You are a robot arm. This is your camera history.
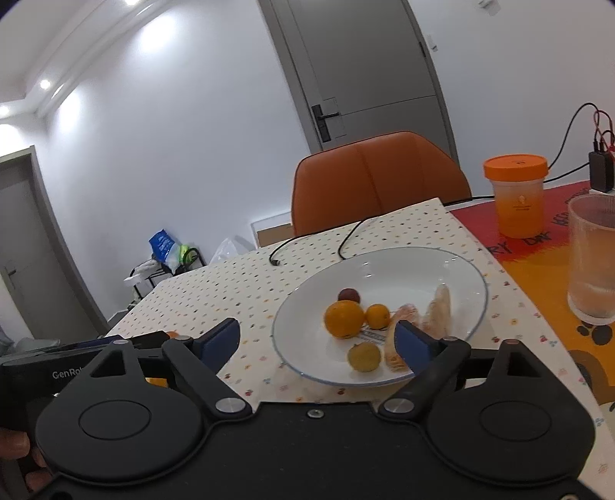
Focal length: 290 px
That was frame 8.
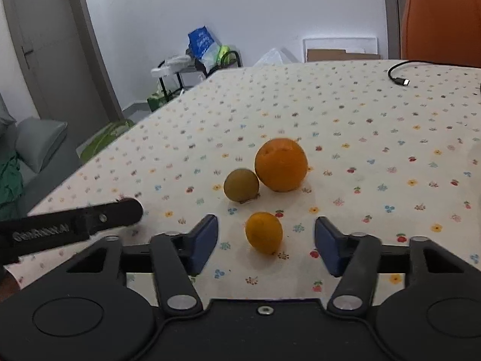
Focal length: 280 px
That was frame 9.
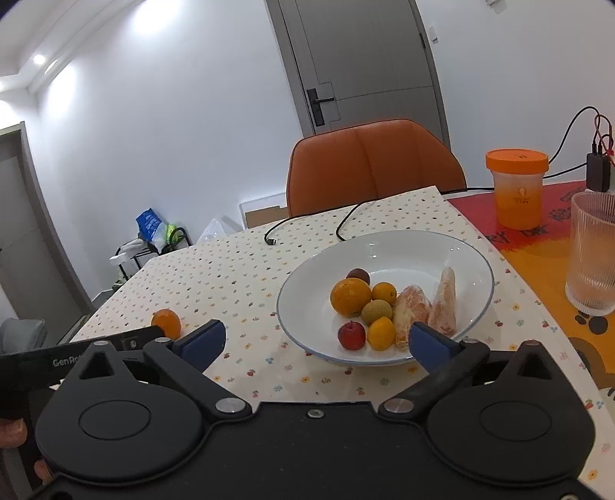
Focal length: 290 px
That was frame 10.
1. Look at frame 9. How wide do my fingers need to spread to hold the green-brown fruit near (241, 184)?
Approximately 2.9cm.
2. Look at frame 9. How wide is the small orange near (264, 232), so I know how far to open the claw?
About 2.4cm.
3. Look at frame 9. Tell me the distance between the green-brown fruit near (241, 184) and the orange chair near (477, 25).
Around 64.4cm, point to point.
